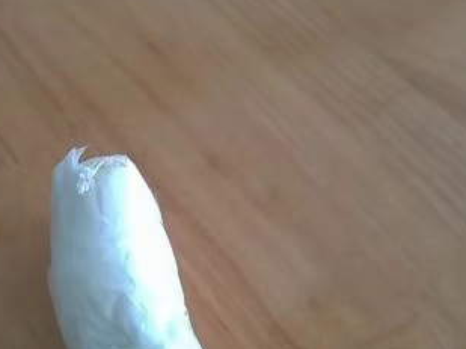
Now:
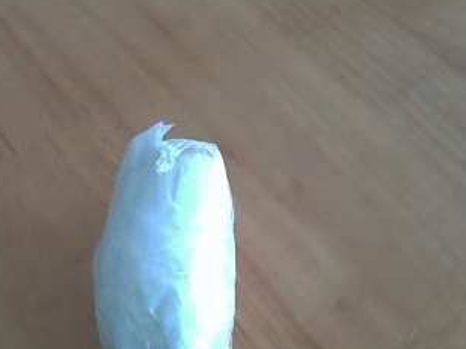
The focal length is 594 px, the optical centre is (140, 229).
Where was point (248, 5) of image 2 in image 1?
[233, 28]
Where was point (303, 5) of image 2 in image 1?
[284, 29]
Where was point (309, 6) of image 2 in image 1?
[290, 31]
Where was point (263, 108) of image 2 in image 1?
[245, 123]
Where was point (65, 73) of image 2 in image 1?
[64, 88]
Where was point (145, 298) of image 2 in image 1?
moved
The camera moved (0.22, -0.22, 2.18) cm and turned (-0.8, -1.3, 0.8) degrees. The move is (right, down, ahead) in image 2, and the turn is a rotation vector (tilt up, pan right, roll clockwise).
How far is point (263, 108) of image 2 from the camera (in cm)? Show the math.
Match in image 1: (245, 123)
Lens distortion: small
With the camera's turn undone = (245, 123) rotated by (0.8, 1.3, -0.8) degrees = (258, 112)
Disparity in x = 258 - 263 = -5 px, too small to triangulate
Depth ≈ 26.1 cm
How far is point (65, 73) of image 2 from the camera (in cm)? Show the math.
Match in image 1: (64, 88)
Lens distortion: small
With the camera's turn undone = (64, 88) rotated by (0.8, 1.3, -0.8) degrees = (75, 81)
Disparity in x = 75 - 65 = 10 px
Pixels from centre = 75 - 140 = -65 px
Depth = (focal length · move right - pixels from centre · move ahead) / disparity = (594 · 0.22 - (-65) · 2.18) / 10 = (130.68 - (-141.7)) / 10 = 272.38 / 10 = 27.2 cm
